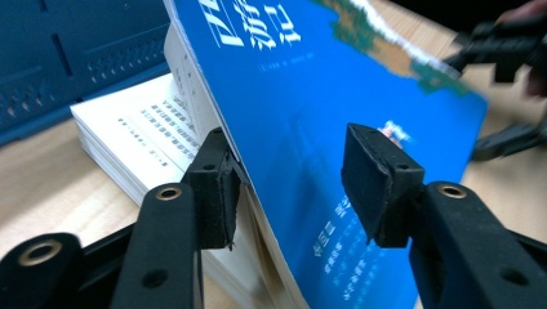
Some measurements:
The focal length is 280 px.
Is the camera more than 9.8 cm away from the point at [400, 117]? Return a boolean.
True
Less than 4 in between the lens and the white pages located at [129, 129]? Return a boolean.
False
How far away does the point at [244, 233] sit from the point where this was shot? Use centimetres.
11.9 cm.
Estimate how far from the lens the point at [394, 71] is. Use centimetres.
21.4 cm.
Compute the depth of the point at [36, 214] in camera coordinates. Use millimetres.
128 mm.
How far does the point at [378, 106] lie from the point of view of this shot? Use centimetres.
18.2 cm.
